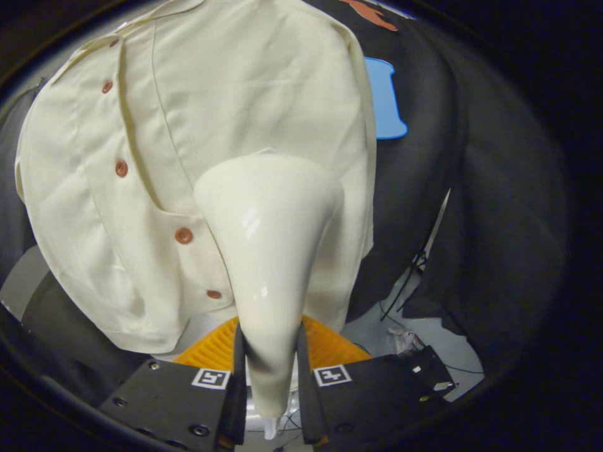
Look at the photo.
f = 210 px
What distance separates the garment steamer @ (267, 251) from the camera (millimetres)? 113 millimetres
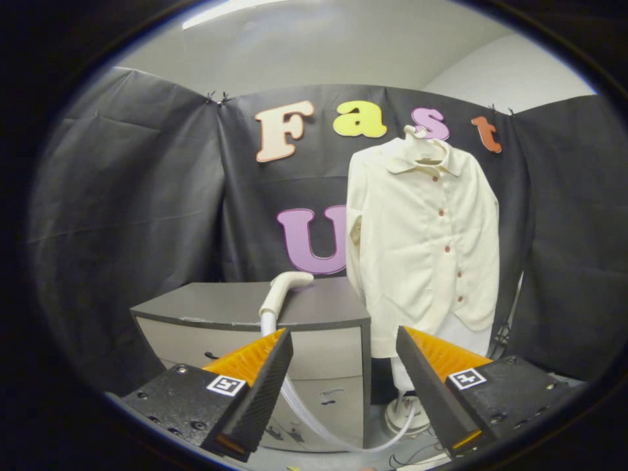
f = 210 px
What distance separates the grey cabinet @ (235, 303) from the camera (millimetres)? 416 millimetres
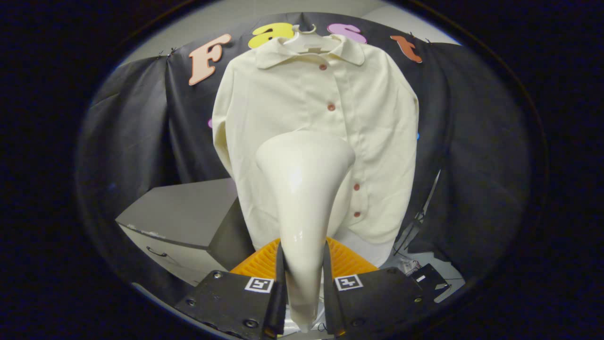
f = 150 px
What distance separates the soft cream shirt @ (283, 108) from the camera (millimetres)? 232 millimetres
